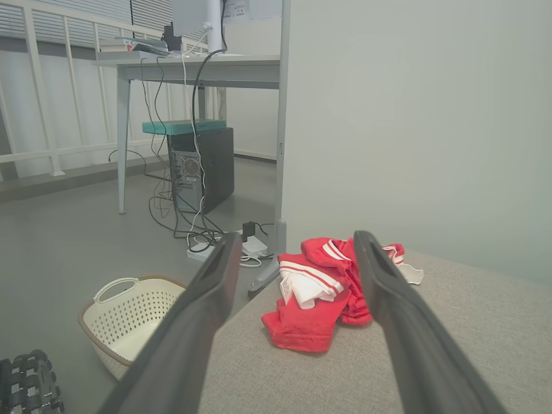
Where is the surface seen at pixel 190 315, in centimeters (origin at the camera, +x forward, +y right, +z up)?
(7.0, -2.1, -2.7)

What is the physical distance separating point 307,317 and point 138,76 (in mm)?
1455

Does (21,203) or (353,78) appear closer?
(353,78)

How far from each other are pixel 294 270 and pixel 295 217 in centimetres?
59.9

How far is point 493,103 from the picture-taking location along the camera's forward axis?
2.030 ft

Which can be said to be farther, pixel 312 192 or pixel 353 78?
pixel 312 192

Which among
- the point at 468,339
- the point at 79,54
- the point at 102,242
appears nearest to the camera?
the point at 468,339

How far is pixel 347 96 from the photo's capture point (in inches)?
31.48

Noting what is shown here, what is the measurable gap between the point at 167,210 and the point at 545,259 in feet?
6.051

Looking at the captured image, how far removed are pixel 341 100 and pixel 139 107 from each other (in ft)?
6.895

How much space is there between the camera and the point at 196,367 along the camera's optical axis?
6.5 centimetres

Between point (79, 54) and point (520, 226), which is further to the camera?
point (79, 54)

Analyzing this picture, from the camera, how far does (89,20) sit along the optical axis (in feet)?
7.030

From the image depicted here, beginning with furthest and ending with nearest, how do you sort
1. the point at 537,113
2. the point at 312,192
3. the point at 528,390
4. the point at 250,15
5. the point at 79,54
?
the point at 79,54 > the point at 250,15 > the point at 312,192 > the point at 537,113 > the point at 528,390

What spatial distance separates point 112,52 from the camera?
1346 millimetres

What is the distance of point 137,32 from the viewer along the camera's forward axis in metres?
2.392

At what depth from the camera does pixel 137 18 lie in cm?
242.0

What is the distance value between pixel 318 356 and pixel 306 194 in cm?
68.5

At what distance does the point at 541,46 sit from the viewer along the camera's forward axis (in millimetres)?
545

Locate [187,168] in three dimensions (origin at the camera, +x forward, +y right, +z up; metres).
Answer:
(1.595, -0.477, 0.210)

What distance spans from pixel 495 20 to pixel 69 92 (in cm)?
254.8

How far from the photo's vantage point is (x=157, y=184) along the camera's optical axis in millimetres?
2396

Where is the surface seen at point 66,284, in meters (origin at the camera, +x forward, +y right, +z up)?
(1.146, -0.820, -0.306)
